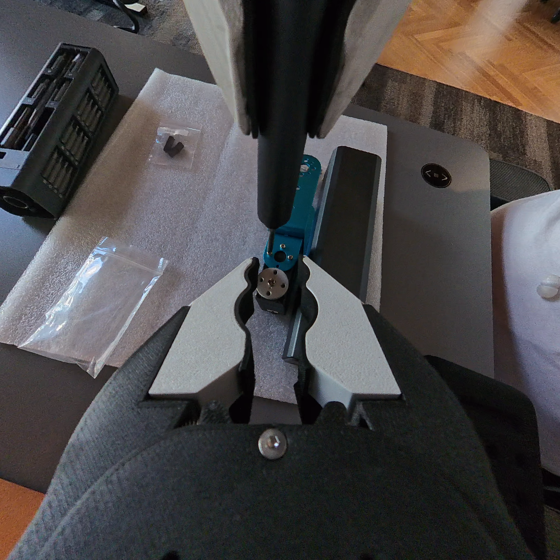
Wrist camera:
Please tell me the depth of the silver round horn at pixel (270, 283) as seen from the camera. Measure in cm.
14.3

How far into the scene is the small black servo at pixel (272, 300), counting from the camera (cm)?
14.8

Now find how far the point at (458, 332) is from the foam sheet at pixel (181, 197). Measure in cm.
27.3

